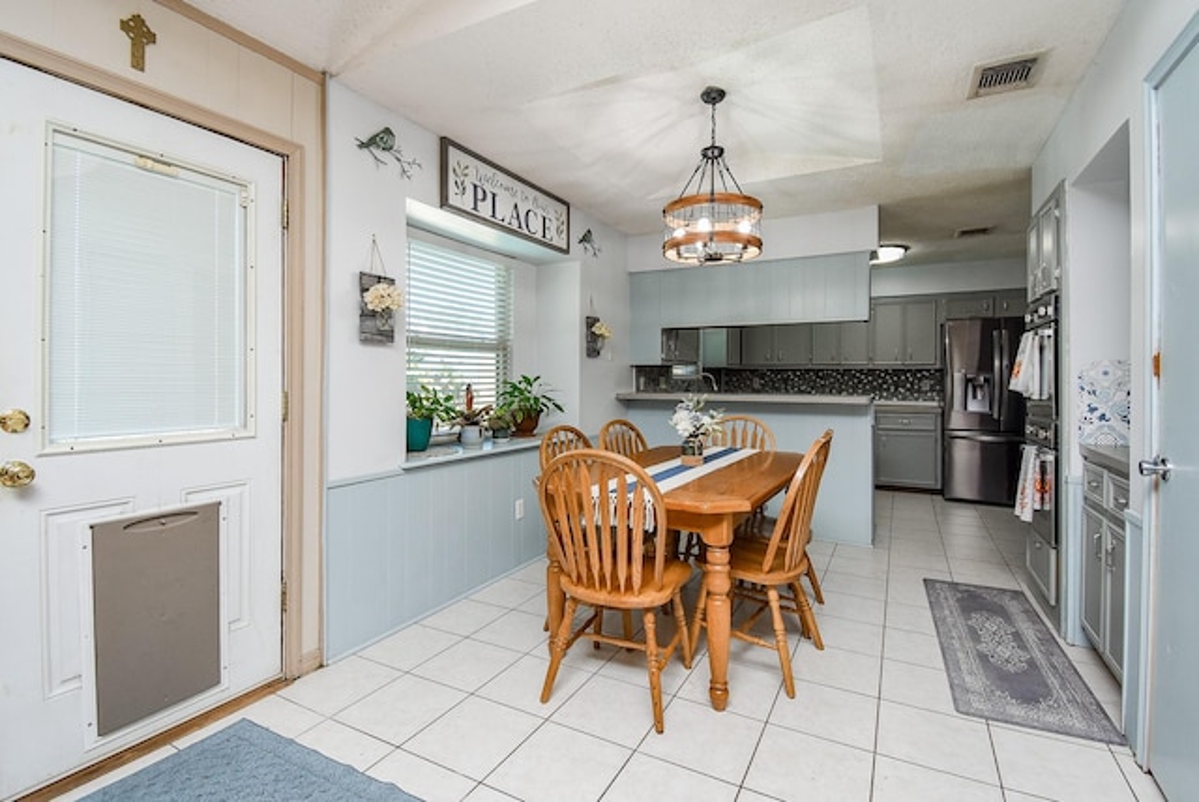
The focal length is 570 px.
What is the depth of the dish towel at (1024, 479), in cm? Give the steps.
Edge pixels: (1030, 444), (1022, 521)
True size: about 39.0 cm
Apparent size = sqrt((1030 - 1022)^2 + (521 - 444)^2) = 77 px
Distance = focal length * true size / apparent size = 570 * 39.0 / 77 = 288.7 cm
